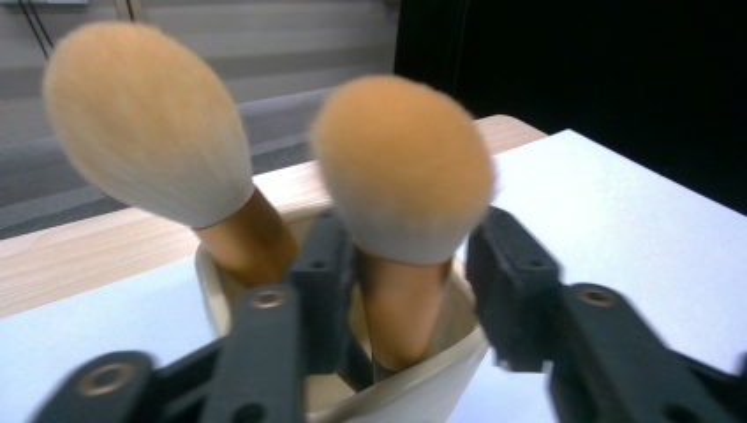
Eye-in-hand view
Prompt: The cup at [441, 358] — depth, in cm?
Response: Its depth is about 10.6 centimeters.

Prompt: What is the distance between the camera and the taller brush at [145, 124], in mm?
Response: Roughly 83 millimeters from the viewpoint.

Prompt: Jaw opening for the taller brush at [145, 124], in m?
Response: About 0.037 meters.

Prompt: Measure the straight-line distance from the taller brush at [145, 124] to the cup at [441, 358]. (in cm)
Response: About 9.4 centimeters.

